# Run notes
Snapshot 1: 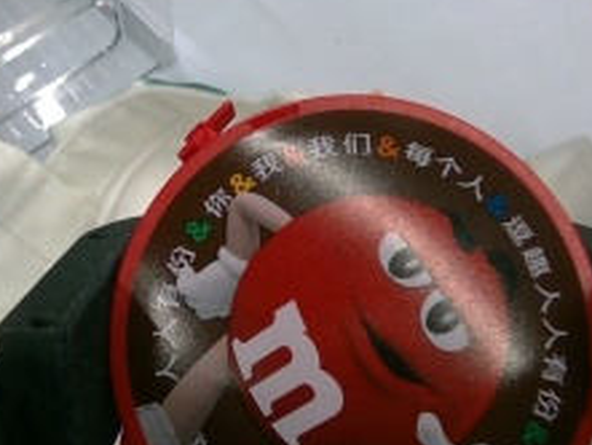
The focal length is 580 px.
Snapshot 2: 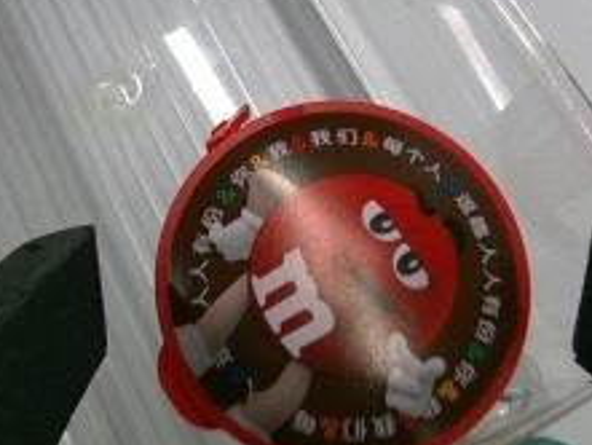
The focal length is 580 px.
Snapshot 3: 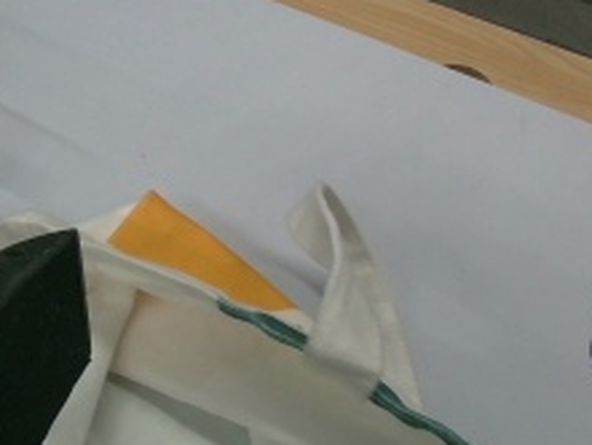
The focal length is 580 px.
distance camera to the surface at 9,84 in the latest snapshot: 39 centimetres
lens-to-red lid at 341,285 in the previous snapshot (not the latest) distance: 10 centimetres
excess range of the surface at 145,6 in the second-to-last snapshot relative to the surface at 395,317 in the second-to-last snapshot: 10 centimetres
